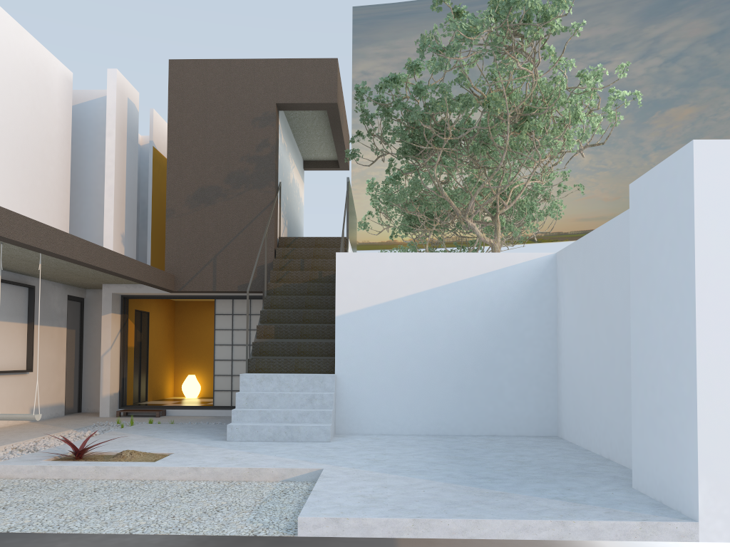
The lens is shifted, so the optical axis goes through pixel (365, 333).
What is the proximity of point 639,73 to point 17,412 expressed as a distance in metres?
19.4

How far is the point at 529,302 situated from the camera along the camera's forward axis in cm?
773

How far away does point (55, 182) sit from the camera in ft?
33.2

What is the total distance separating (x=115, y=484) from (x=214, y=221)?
18.9ft

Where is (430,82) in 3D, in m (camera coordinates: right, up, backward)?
(2.31, 8.81, -22.09)

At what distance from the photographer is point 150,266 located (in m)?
8.98

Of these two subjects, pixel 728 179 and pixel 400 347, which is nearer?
pixel 728 179

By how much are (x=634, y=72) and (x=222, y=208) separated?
15.6 meters

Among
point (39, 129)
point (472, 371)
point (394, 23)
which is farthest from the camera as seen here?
point (394, 23)

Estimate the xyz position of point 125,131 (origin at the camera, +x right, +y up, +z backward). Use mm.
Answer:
(-4136, 3489, -10885)

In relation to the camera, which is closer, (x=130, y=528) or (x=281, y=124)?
(x=130, y=528)

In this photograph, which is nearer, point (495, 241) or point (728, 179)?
point (728, 179)

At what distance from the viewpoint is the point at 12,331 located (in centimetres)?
895

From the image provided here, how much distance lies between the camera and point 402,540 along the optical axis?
5.82 meters

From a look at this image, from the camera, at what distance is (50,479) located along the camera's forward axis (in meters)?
5.35

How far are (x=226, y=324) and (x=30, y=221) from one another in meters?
4.98

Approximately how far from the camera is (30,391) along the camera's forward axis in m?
9.44

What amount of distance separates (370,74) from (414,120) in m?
14.7

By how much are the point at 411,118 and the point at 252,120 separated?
2826 millimetres

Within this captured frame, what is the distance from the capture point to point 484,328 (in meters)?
7.73

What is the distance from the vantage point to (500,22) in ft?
24.5

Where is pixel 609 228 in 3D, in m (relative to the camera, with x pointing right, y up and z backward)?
(2.30, 0.98, -5.92)

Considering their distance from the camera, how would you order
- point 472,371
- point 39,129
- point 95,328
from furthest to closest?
point 95,328 > point 39,129 > point 472,371
